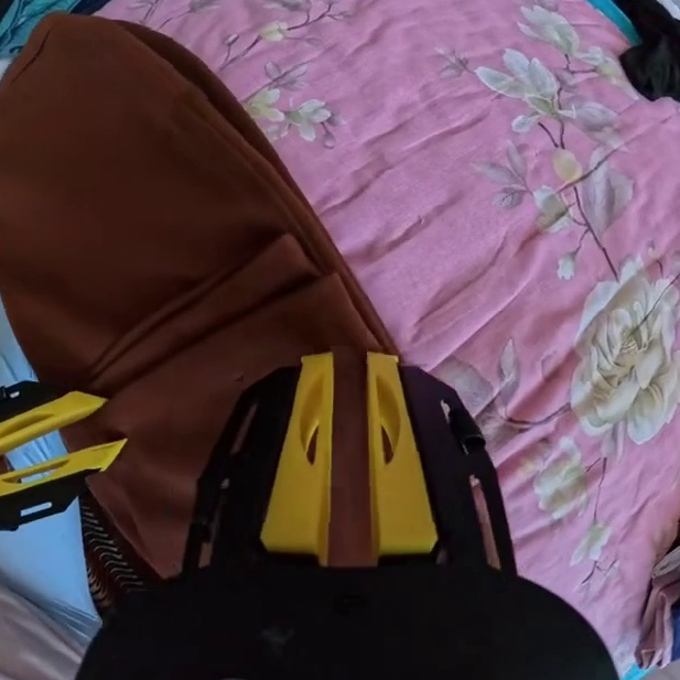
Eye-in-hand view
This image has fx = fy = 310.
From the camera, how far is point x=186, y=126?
21.8 centimeters.

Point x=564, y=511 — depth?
23.9 centimeters.

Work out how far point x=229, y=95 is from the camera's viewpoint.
21.9 centimeters.

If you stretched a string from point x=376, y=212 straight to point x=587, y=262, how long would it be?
22.8 centimeters.

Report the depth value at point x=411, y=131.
24.3 centimeters.

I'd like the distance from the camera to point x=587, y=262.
25.2 centimeters.

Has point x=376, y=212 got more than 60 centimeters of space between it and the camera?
No.

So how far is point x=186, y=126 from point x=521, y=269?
33.0 centimeters.

